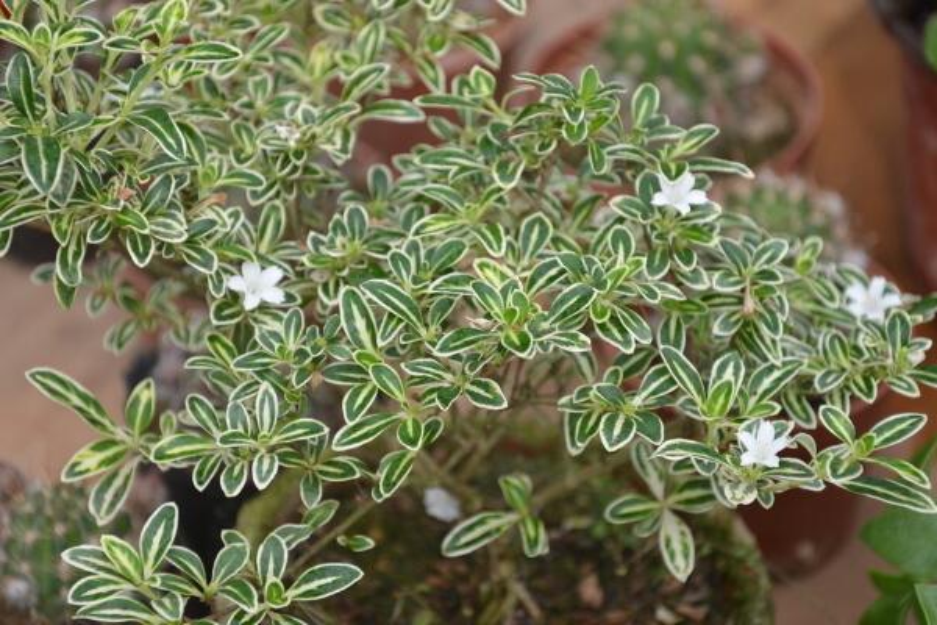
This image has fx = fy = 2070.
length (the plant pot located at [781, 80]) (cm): 8.9
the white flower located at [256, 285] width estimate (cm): 1.1
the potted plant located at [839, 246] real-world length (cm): 10.7
